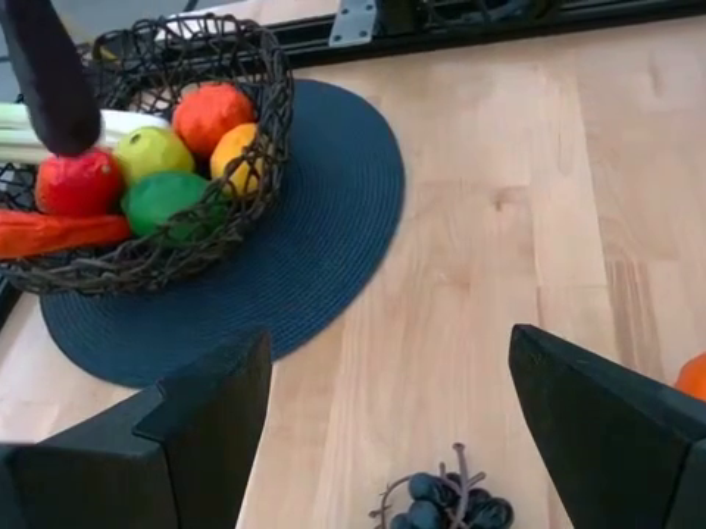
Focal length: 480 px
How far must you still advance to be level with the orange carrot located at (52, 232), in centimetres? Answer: Estimated 27.7 centimetres.
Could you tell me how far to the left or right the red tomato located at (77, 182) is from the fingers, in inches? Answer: 9.2 inches left to line up with the red tomato located at (77, 182).
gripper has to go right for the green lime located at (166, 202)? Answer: no
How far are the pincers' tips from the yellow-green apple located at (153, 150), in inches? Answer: Looks like 15.2 inches.
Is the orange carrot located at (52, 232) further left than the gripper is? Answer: yes
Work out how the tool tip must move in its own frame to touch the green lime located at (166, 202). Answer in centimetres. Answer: In the end effector's own frame, reaching the green lime located at (166, 202) takes a move of 15.5 centimetres left, 2.5 centimetres down and 28.1 centimetres forward.
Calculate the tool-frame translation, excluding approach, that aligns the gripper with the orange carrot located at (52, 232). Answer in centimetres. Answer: The sideways and vertical offset from the gripper's axis to the orange carrot located at (52, 232) is 25.2 centimetres left and 4.9 centimetres down.
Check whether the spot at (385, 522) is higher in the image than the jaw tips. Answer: No.
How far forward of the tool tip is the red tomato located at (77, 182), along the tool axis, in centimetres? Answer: Roughly 29.7 centimetres ahead of the tips.
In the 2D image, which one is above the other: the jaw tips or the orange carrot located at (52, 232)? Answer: In the 2D image, the orange carrot located at (52, 232) is above the jaw tips.
